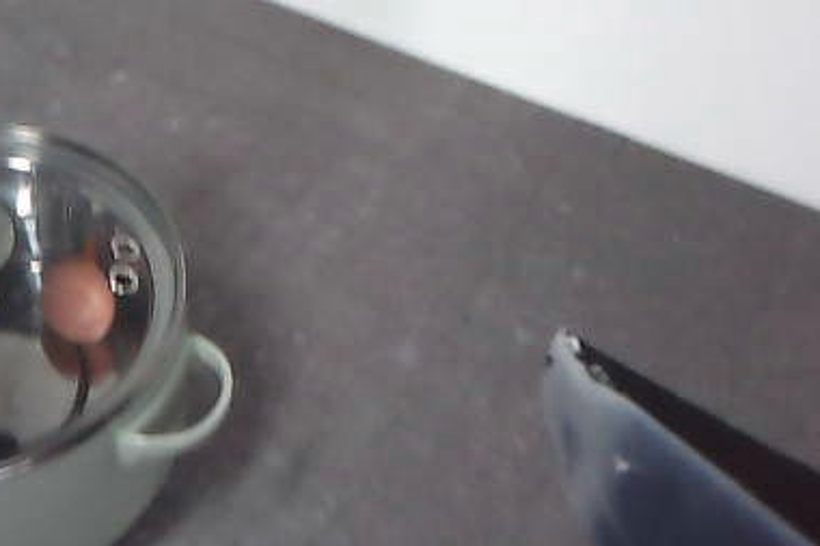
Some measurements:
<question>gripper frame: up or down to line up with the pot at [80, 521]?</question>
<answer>down</answer>
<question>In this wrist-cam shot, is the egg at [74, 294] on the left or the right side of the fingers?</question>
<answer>left</answer>
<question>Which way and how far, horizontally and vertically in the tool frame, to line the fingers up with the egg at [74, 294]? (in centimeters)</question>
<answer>left by 11, down by 20</answer>
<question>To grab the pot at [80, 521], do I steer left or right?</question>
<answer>left</answer>
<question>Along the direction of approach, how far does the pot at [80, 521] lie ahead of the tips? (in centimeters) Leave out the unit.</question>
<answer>26</answer>
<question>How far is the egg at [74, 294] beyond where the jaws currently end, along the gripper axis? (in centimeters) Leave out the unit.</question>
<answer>38</answer>
